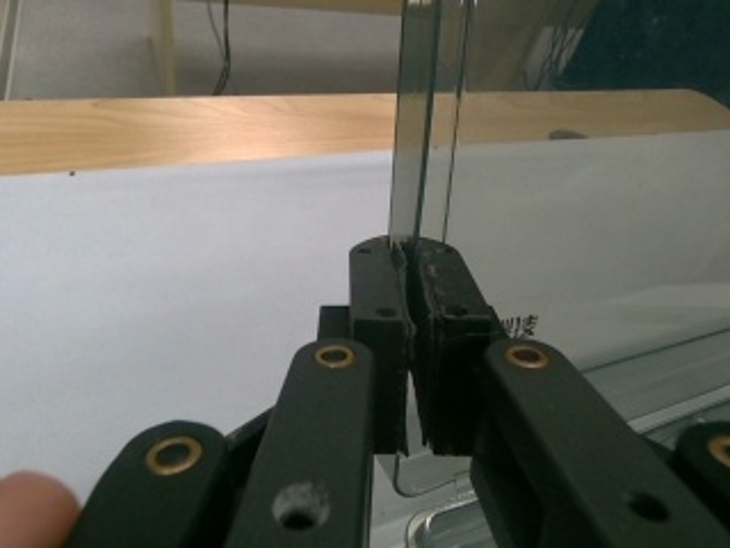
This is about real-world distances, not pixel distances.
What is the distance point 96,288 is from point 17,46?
1824 millimetres

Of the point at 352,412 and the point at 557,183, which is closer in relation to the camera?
the point at 352,412

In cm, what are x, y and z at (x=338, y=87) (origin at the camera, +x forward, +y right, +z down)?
(173.8, -9.4, -65.7)

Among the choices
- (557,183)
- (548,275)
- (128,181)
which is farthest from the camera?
(128,181)

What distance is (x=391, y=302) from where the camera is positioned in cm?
8.7

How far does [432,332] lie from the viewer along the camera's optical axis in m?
0.082

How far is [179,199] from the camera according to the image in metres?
0.229

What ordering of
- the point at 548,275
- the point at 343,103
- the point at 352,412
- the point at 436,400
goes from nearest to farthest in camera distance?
the point at 352,412, the point at 436,400, the point at 548,275, the point at 343,103

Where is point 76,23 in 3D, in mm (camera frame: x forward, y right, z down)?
(1704, -1029, -891)

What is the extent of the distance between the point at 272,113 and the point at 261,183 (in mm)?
106

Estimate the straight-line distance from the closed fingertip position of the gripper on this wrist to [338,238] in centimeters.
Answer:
12.5

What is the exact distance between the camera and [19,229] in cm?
19.8

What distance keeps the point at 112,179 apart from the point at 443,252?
0.188m

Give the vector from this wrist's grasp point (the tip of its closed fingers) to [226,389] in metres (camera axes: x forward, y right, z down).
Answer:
(0.058, -0.055, 0.034)

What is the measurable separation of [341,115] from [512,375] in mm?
312

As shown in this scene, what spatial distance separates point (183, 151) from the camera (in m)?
0.287

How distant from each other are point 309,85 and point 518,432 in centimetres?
178.6

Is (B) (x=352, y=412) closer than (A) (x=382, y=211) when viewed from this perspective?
Yes

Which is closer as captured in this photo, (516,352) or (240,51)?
(516,352)

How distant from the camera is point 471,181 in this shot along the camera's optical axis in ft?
0.395

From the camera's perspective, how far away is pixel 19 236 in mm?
196

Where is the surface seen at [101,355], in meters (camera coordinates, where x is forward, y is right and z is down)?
(0.169, -0.092, 0.028)

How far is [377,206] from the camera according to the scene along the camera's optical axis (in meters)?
0.257

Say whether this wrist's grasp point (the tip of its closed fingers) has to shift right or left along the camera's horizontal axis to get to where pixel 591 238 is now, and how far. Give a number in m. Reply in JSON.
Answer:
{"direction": "right", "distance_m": 0.070}

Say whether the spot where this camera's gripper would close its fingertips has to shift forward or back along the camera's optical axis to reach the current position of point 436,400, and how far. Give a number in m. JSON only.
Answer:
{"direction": "back", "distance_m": 0.030}

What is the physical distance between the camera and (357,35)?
2.068 metres
